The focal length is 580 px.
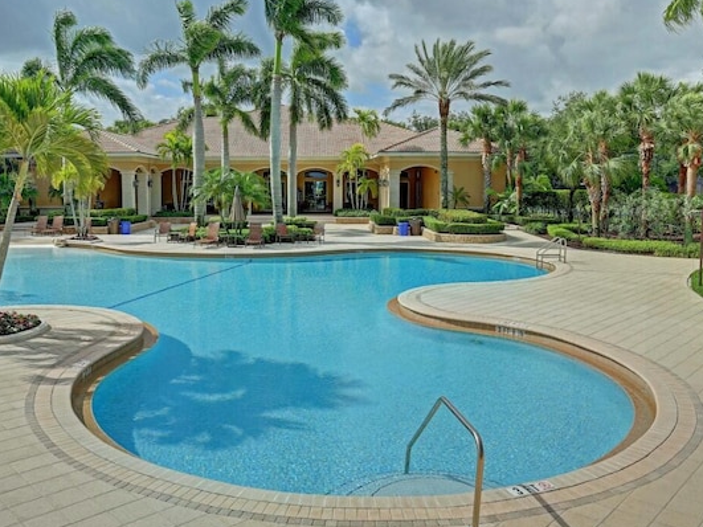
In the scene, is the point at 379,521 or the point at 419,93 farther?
the point at 419,93

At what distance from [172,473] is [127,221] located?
83.7ft

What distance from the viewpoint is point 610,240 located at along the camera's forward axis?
830 inches

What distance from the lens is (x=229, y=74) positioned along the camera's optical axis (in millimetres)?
28187

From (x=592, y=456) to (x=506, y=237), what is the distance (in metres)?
19.4

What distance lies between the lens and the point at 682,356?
27.1 feet

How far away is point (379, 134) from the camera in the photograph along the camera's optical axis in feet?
131

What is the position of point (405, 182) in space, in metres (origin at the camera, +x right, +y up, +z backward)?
(3.77, 5.65, -40.35)

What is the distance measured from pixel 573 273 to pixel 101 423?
12964mm

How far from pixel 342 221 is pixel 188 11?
1436 centimetres

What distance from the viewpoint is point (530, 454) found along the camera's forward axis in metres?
6.26

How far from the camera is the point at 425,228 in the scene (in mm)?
27843

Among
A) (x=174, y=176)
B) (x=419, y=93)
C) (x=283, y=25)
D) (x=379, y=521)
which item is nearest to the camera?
(x=379, y=521)

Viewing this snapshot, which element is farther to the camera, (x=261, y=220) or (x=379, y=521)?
(x=261, y=220)

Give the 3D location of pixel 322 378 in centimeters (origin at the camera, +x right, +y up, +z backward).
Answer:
(-43, -169, -864)

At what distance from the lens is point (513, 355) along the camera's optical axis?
9474mm

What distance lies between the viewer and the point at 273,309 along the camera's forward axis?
515 inches

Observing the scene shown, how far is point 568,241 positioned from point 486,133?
1014 cm

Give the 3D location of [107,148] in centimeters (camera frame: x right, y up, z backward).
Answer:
(-1377, 648, -3312)

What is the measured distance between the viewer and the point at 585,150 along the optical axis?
22965 millimetres

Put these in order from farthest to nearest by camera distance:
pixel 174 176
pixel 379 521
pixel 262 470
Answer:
1. pixel 174 176
2. pixel 262 470
3. pixel 379 521

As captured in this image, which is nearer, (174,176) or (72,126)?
(72,126)

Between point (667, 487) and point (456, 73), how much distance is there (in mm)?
26527
